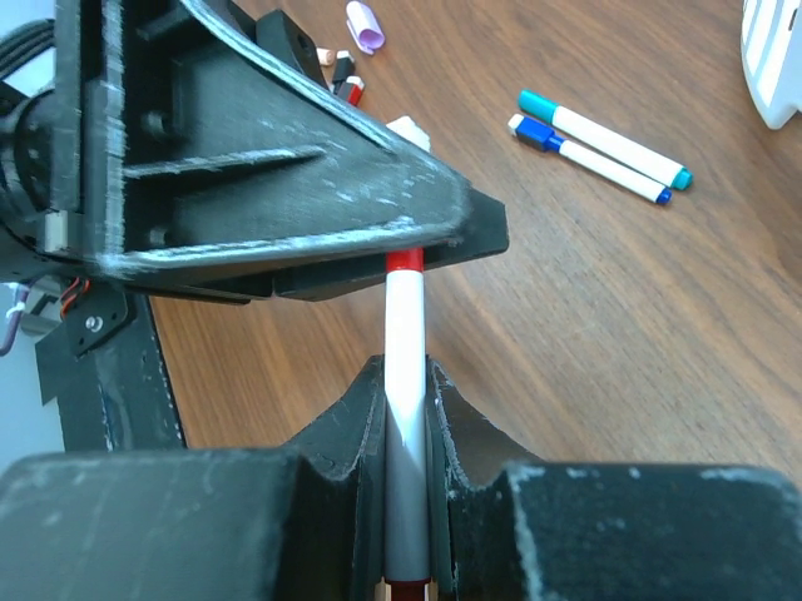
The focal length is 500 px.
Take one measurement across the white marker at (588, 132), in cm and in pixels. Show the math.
True span ~ 12.1 cm
Endpoints: (519, 98), (689, 183)
Span in the image = sqrt((689 - 519)**2 + (183 - 98)**2) = 190 px
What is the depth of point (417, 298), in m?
0.116
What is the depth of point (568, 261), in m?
0.293
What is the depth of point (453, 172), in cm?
10.3
